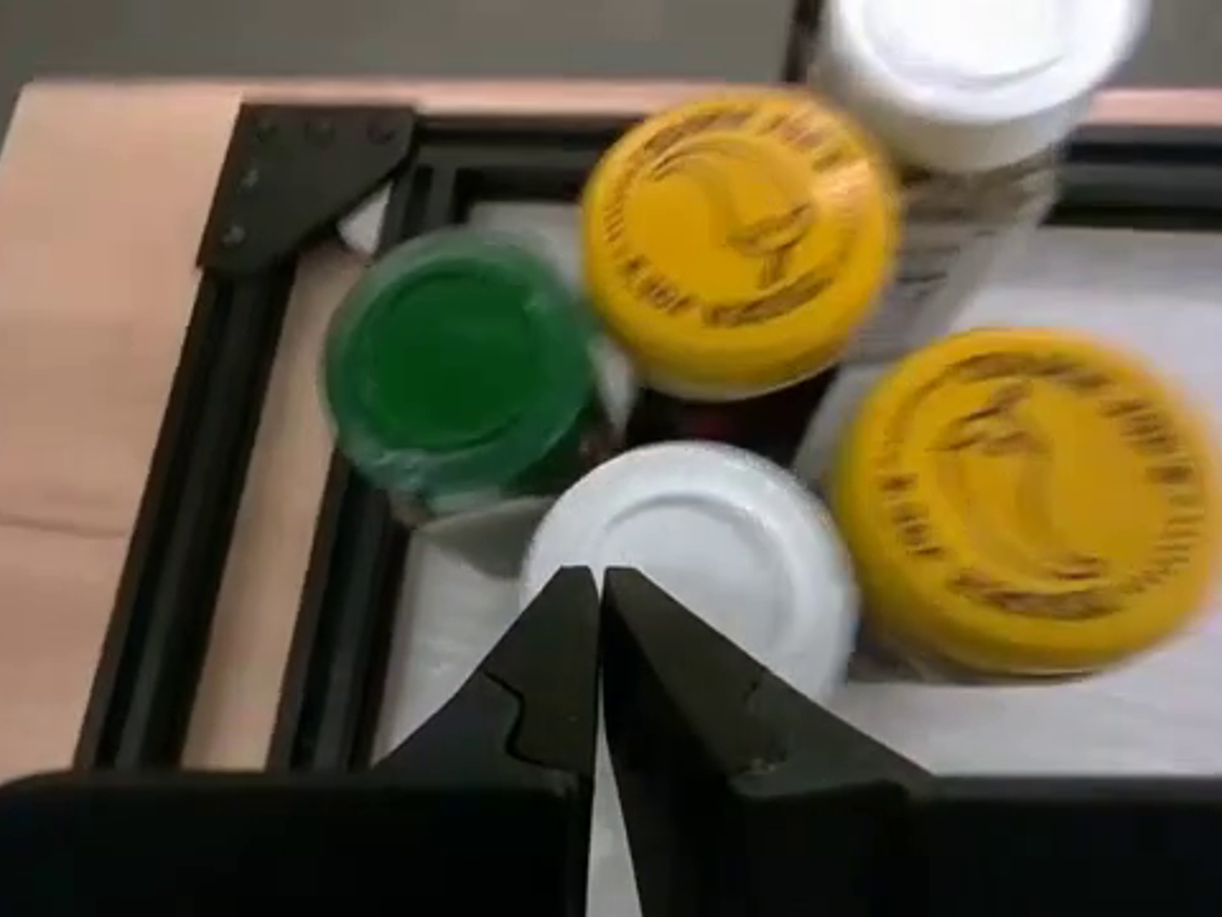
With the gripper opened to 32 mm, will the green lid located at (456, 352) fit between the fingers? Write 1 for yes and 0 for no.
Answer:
0
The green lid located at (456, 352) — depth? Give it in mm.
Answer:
138 mm.
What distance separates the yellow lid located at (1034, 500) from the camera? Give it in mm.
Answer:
112 mm.
